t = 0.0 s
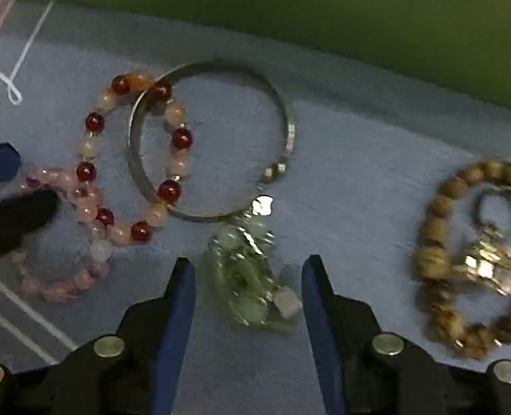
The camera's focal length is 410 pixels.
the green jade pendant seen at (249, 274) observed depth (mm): 133
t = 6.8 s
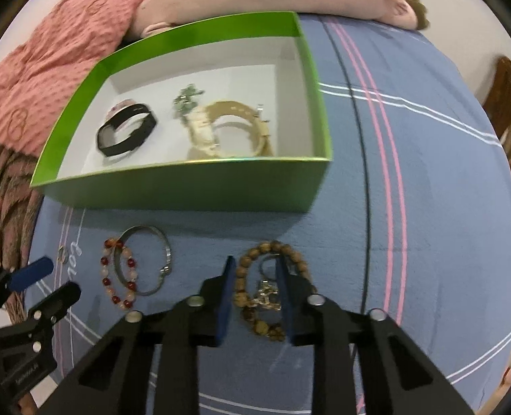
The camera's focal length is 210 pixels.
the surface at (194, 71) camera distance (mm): 224
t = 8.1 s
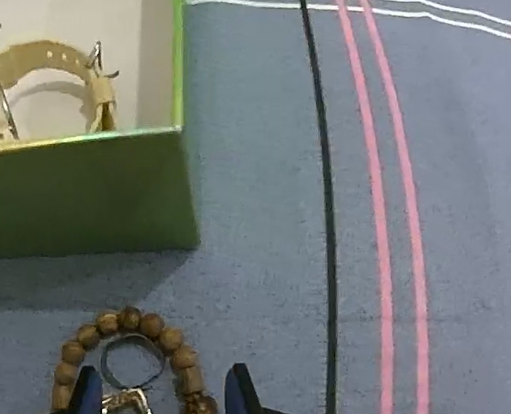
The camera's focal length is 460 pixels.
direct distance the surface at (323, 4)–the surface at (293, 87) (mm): 67
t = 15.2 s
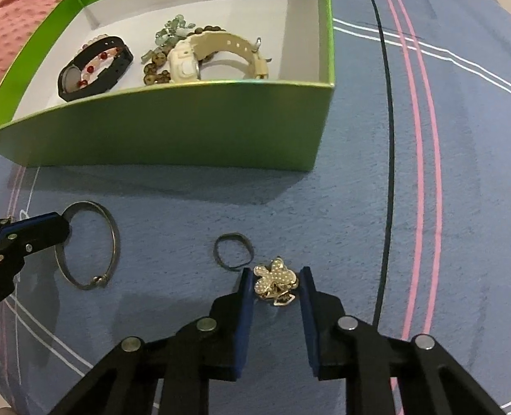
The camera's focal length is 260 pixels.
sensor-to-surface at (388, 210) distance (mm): 133
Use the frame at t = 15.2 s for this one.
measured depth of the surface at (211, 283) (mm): 134
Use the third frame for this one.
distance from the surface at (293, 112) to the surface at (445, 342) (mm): 112
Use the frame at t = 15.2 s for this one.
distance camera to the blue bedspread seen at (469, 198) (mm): 127
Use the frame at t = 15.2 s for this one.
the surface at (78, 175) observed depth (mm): 164
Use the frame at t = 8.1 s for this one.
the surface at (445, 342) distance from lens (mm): 156
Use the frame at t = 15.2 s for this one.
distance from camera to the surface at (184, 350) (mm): 67
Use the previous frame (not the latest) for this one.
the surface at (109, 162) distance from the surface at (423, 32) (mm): 197
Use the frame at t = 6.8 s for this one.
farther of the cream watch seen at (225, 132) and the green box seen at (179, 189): cream watch
